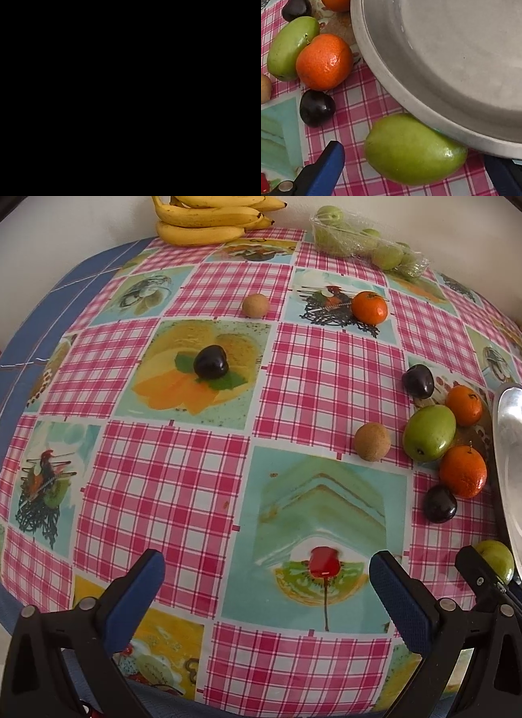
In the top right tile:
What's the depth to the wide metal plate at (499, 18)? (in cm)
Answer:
14.1 centimetres
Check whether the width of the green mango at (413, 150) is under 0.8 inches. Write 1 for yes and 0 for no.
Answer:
0
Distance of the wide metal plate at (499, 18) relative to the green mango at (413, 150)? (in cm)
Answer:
11.4 centimetres
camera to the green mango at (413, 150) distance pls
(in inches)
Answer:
3.7 inches
